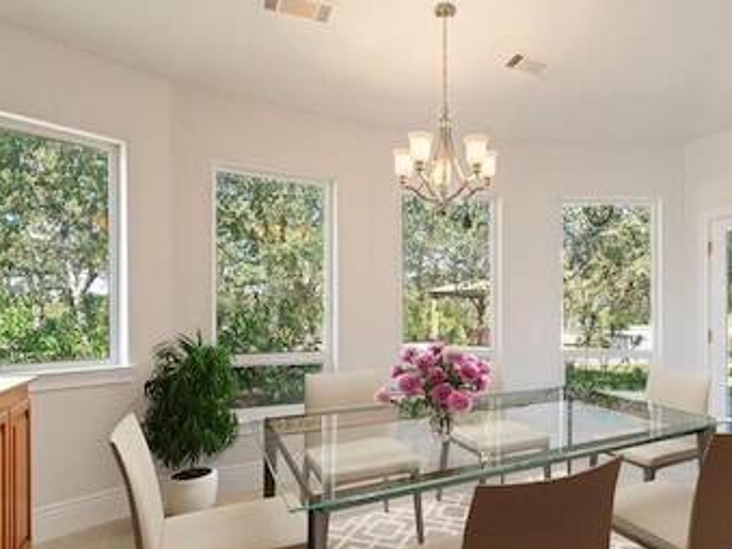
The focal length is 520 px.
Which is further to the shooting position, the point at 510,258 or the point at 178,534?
the point at 510,258

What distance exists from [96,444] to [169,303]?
93cm

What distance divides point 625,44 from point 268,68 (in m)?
2.05

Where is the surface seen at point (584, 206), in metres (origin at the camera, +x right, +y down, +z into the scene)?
(1.96, -0.60, 4.38)

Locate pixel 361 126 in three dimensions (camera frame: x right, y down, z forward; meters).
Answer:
(0.02, -1.14, 4.23)

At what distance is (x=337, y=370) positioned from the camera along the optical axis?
409 centimetres

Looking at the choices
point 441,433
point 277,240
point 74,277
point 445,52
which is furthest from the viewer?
point 277,240

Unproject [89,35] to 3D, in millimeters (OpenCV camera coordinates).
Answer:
(-1396, -1246, 3175)

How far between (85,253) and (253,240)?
1.02 meters

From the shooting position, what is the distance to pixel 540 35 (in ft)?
8.81

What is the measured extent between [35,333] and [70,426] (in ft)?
1.85

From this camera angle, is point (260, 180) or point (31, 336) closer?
point (31, 336)

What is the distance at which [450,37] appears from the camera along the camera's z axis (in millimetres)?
2791

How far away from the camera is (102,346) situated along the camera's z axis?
3.53 metres

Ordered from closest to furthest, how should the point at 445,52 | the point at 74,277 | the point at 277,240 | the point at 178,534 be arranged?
the point at 178,534, the point at 445,52, the point at 74,277, the point at 277,240

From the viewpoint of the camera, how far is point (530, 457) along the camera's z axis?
6.25 feet

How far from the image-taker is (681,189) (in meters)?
4.14

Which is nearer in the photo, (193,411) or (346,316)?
(193,411)

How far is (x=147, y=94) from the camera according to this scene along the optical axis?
143 inches

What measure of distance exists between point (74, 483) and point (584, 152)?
432cm

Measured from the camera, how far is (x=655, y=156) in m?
4.20

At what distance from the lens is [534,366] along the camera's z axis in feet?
14.0

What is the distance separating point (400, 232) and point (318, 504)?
2.93 meters
